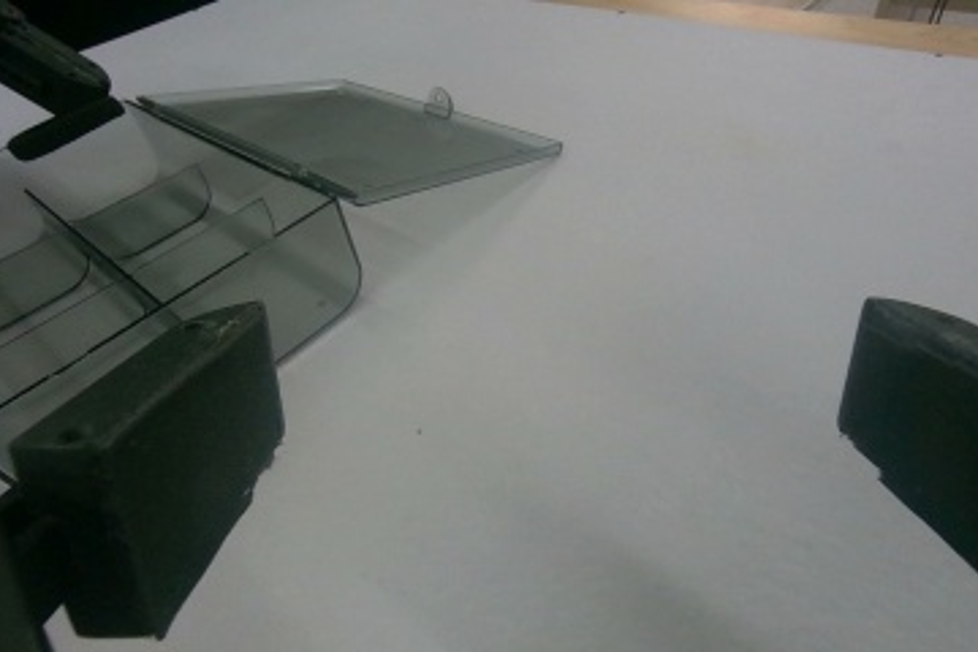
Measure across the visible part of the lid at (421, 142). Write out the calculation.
Real size ~ 15.7 cm
Edges: (215, 142), (558, 142)
Apparent size = 558 - 215 = 343 px
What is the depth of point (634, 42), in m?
0.381
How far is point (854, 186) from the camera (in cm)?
24.7
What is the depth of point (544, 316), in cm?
21.2
